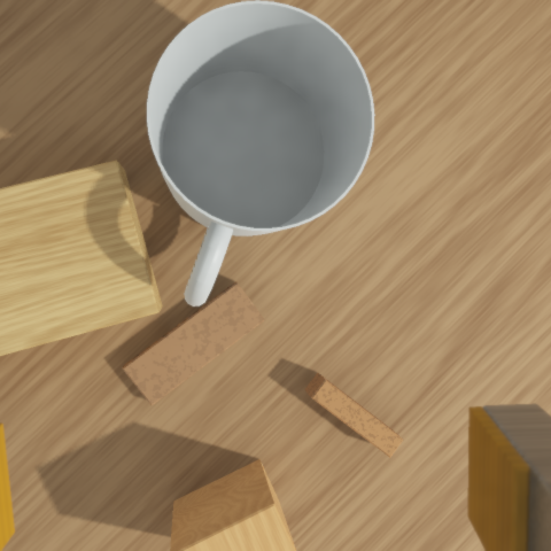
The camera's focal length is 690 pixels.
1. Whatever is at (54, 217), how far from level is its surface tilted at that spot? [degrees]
0 deg
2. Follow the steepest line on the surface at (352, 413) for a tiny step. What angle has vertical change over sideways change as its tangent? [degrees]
0 deg
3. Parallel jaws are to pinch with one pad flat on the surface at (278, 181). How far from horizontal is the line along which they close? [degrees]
90 deg
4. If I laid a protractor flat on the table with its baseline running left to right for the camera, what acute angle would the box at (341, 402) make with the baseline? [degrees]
38 deg
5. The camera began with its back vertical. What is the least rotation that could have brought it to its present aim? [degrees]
83 deg
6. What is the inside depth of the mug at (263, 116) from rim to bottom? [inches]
3.8 inches
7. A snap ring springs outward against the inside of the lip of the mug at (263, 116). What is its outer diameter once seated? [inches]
3.3 inches
